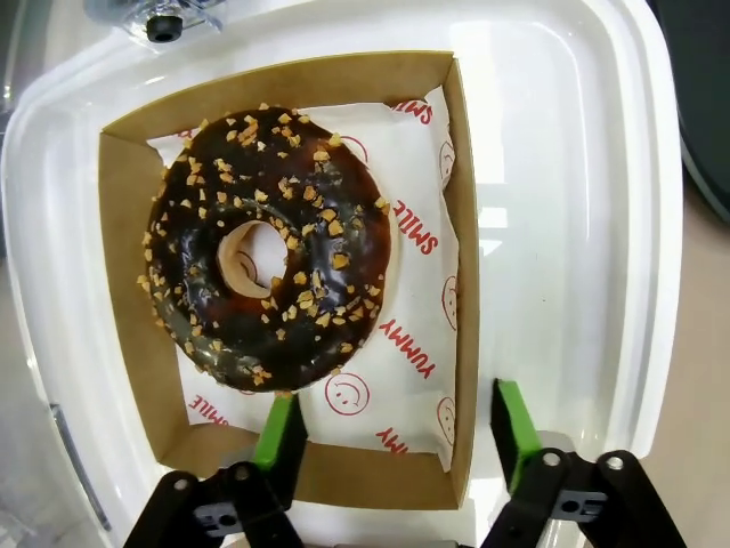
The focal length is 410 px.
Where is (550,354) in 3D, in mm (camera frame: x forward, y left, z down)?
(132, -64, 26)

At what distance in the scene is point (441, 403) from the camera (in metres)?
0.147

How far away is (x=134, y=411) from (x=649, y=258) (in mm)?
244

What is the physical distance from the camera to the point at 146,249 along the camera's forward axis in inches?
5.15

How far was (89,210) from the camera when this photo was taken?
0.174 meters

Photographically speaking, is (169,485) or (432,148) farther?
(432,148)

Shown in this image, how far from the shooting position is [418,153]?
5.25 inches

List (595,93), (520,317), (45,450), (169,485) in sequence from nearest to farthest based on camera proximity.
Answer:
(169,485) < (595,93) < (520,317) < (45,450)

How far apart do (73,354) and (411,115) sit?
0.724 ft

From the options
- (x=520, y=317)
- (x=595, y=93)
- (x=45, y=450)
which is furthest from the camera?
(x=45, y=450)

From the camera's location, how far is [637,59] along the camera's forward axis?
94mm

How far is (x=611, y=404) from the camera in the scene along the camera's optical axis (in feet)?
0.395

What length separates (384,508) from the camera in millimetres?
131

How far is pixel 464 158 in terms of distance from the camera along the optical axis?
11.0cm

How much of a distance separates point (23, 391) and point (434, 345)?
0.759 feet

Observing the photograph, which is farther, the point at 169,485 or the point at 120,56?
the point at 120,56

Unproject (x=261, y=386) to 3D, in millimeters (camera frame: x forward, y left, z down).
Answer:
(126, 33, 34)

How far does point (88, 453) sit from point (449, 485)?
219 mm

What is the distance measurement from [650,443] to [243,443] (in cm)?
16.3

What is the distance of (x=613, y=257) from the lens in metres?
0.117

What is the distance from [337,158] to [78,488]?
260mm

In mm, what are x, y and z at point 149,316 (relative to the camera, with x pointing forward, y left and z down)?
(156, 90, 15)
